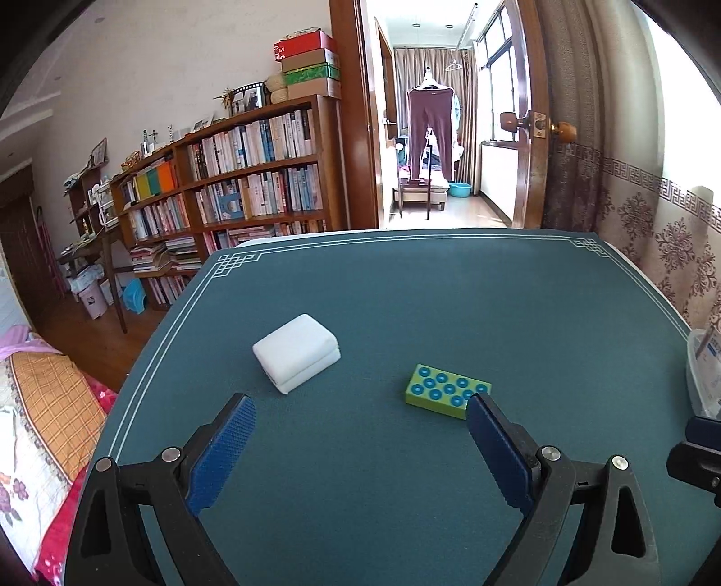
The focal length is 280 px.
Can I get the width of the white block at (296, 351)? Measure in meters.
0.063 meters.
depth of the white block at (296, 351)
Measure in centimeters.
21.4 centimeters.
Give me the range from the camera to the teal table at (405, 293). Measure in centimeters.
31.2 centimeters.
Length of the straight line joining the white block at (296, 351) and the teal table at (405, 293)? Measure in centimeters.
15.1 centimeters.
